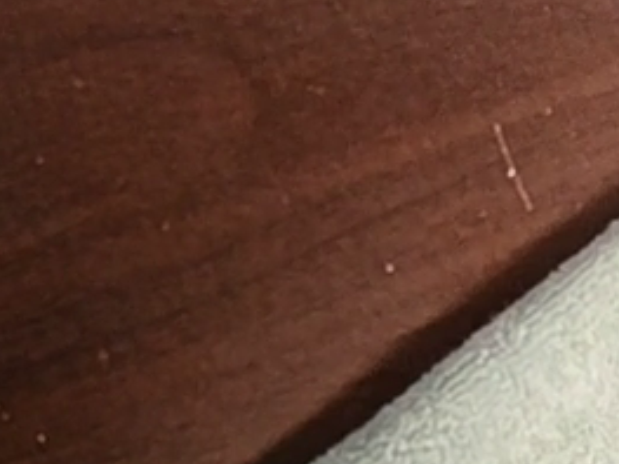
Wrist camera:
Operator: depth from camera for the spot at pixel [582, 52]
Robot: 6.7 inches
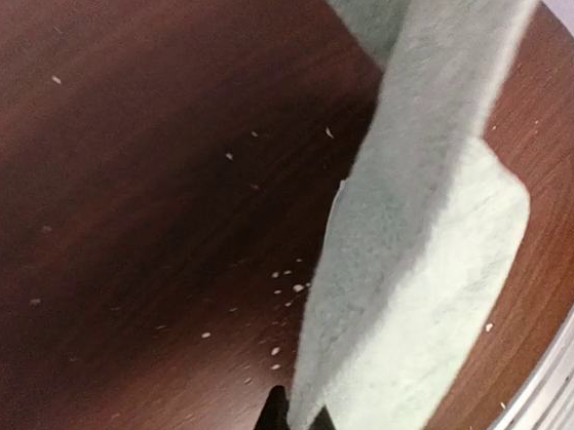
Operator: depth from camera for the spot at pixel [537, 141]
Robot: 9.9 inches
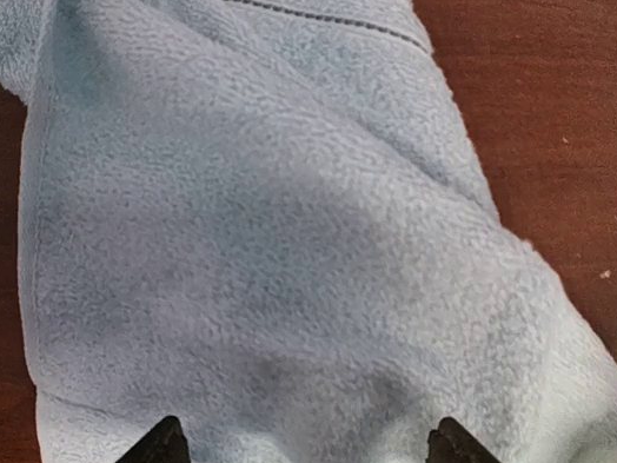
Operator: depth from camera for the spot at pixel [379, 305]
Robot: 4.1 inches
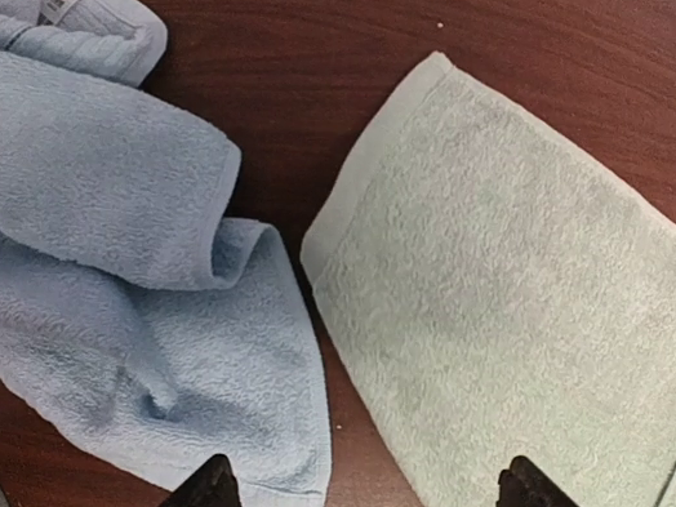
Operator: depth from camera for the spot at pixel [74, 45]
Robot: 6.3 inches
